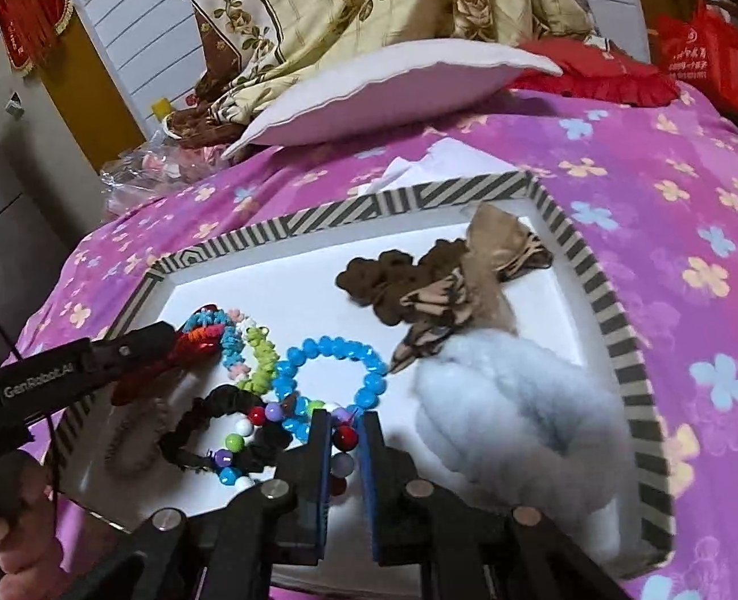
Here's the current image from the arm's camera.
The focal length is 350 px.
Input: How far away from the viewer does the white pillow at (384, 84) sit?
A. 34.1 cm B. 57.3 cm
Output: A. 34.1 cm
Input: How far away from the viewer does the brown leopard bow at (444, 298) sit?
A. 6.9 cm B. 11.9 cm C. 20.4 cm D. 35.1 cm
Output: B. 11.9 cm
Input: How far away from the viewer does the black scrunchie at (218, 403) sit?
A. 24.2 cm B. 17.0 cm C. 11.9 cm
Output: B. 17.0 cm
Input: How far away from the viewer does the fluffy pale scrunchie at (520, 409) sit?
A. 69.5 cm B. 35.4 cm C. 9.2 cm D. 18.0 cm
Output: C. 9.2 cm
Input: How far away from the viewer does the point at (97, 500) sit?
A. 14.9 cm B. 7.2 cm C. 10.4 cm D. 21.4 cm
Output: A. 14.9 cm
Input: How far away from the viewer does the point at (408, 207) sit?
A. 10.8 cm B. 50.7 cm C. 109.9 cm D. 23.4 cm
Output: D. 23.4 cm
